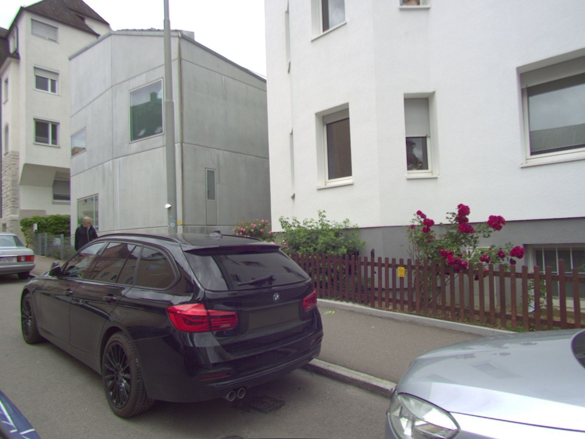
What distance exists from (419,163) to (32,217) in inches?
812

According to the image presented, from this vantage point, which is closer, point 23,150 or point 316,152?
point 316,152

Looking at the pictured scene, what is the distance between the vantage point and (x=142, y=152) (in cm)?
1409

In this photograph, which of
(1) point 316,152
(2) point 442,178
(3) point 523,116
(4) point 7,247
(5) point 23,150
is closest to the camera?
(3) point 523,116

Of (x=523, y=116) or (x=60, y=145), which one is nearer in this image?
(x=523, y=116)

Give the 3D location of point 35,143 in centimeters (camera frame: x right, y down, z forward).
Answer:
(-1552, -445, 2178)

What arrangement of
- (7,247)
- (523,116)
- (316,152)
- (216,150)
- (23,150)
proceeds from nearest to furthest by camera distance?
(523,116) → (316,152) → (7,247) → (216,150) → (23,150)

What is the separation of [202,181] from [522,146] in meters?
10.4

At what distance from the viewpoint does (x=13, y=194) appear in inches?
867

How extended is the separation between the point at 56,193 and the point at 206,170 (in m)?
15.9

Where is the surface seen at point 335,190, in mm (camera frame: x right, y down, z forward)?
(878, -566, 7407)

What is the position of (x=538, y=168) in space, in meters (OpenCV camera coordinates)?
(3.86, -0.77, 5.79)

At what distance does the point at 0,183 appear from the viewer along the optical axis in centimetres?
2410

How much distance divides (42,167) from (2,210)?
4295 mm

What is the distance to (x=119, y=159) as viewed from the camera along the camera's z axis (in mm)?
14820

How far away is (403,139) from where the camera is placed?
266 inches

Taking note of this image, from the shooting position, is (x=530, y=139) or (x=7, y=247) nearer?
(x=530, y=139)

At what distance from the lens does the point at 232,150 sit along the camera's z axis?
14.7m

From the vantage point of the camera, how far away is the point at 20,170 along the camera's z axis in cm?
2212

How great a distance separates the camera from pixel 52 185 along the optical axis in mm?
23755

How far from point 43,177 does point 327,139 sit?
22.1 m

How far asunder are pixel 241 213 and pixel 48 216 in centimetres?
1595

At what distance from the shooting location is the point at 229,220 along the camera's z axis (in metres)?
14.4
